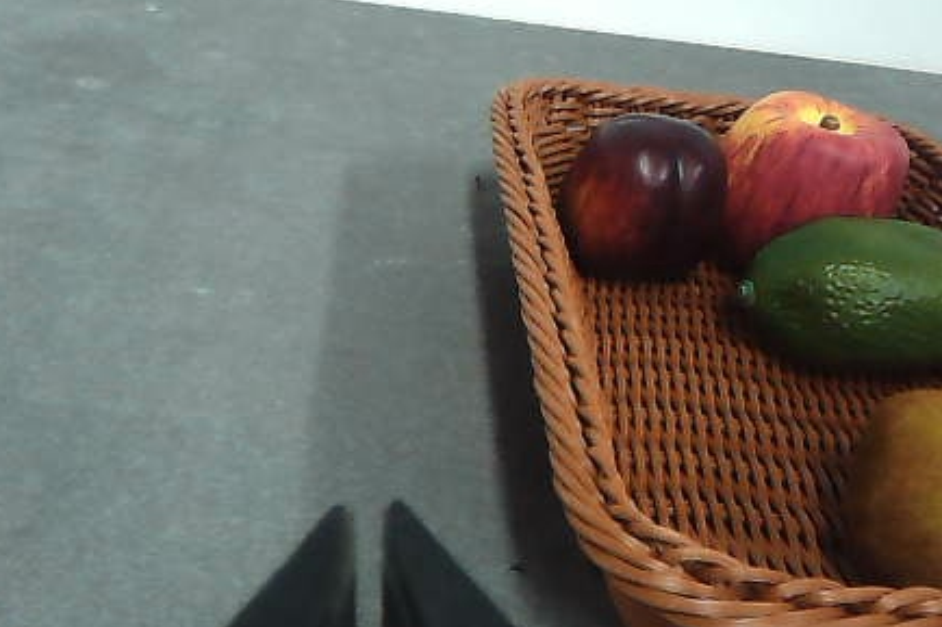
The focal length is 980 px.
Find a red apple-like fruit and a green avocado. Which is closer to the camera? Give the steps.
Red apple-like fruit: at (810, 165), depth ≈ 36.6 cm
Green avocado: at (869, 293), depth ≈ 32.7 cm
Compare the depths: 32.7 < 36.6
Answer: green avocado
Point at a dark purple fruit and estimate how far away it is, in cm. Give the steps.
Position in the image: (641, 194)
Opposite edges: (642, 113), (642, 278)
Apparent size = 278 - 113 = 165 px
Physical size ≈ 6.4 cm
Distance from the camera = focal length × physical size / apparent size = 980 × 6.4 / 165 = 38.0 cm
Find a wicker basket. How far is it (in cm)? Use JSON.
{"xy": [571, 404], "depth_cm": 24.0}
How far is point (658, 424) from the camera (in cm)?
32.0
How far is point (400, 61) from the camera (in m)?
0.618
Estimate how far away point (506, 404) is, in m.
0.336
